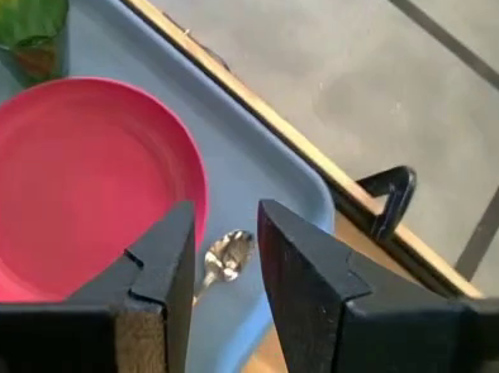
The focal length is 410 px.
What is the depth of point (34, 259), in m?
0.41
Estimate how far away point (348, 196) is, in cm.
47.9
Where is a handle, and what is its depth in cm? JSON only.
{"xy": [390, 183], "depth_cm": 48.8}
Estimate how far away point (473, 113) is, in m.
1.59
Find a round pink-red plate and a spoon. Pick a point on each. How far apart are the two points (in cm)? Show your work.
Round pink-red plate: pixel (77, 165), depth: about 44.2 cm
Spoon: pixel (229, 252), depth: about 43.0 cm
Offset in the image plane: about 18.5 cm
Depth offset = 44.2 - 43.0 = 1.2 cm
Total distance = sqrt(offset in the image plane^2 + depth offset^2) = sqrt(18.5^2 + 1.2^2) = 18.5 cm
